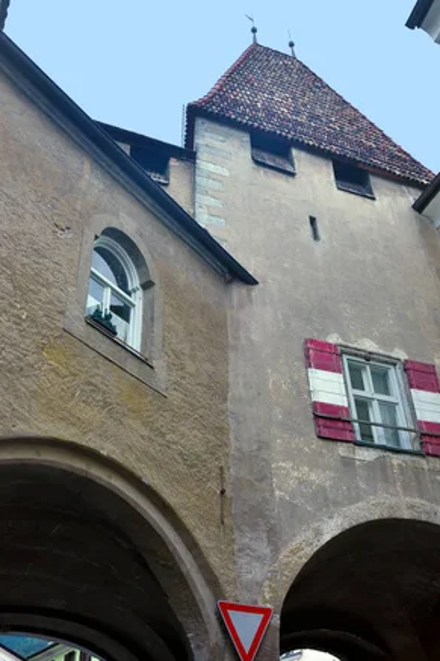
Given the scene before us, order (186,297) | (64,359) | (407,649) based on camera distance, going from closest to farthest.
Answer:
(64,359) < (186,297) < (407,649)

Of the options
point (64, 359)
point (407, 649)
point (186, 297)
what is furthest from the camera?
point (407, 649)

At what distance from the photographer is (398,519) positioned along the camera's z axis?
7951mm

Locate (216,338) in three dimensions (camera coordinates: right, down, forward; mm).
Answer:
(-33, 83, 8377)

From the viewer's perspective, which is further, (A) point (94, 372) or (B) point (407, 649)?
(B) point (407, 649)

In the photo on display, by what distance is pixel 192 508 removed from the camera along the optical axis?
265 inches

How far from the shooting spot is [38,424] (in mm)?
5608

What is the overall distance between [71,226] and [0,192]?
0.82 m

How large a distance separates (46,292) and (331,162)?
7096 millimetres

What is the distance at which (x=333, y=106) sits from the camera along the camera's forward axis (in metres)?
15.4

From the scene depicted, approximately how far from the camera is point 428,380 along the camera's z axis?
31.3 feet

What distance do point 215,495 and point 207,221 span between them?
4.17m

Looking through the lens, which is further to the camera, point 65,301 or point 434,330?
point 434,330

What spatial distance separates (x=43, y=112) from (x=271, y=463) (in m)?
4.16

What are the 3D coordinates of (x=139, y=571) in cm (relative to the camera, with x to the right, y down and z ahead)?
(-81, 243, 770)

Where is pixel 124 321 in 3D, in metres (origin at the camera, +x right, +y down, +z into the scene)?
(-0.93, -0.09, 7.35)

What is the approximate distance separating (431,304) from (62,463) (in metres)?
6.60

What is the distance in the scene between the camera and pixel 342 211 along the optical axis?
11211 millimetres

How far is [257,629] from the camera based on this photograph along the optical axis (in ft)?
21.4

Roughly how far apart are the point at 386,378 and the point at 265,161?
394 cm

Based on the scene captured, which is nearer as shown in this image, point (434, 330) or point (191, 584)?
point (191, 584)

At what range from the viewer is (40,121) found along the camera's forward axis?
706 centimetres

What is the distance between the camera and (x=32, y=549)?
7609mm
